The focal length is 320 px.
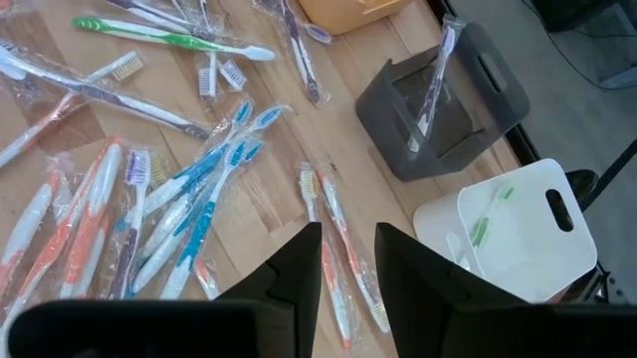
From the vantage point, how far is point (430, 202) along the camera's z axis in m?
0.370

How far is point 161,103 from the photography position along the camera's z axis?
0.308m

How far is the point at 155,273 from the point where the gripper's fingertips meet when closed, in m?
0.215

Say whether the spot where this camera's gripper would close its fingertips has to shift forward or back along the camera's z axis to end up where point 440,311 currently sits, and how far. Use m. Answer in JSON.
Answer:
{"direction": "back", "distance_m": 0.049}

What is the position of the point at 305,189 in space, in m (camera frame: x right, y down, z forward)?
(-0.015, 0.010, 0.344)

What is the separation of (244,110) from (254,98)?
0.025 m

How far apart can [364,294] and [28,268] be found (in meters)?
0.288

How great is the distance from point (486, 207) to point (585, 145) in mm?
2369

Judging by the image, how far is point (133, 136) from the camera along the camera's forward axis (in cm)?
29.3

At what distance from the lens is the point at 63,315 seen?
3.5cm

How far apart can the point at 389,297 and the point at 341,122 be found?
1.034ft

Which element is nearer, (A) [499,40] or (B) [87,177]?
(B) [87,177]

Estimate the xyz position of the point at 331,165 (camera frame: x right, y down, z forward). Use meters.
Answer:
(0.015, -0.017, 0.367)

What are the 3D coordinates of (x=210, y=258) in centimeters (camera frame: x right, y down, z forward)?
(-9.8, 7.1, 29.2)

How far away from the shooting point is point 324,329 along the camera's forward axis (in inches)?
12.47

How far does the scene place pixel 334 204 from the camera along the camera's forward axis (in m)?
0.352

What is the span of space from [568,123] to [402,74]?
235.4cm

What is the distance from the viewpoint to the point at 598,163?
2177 millimetres

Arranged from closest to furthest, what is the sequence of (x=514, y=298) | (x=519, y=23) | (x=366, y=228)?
(x=514, y=298)
(x=366, y=228)
(x=519, y=23)

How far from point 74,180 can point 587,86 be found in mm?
3140

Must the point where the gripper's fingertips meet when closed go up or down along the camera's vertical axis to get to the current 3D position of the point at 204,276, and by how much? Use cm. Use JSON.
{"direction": "down", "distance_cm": 6.5}

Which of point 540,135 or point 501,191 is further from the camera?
point 540,135

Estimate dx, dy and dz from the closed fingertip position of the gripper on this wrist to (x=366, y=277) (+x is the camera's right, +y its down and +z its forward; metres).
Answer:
(0.041, 0.087, 0.239)

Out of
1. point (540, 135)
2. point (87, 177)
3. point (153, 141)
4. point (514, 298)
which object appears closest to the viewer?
point (514, 298)

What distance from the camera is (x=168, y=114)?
299mm

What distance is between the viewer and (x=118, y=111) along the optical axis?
0.960 feet
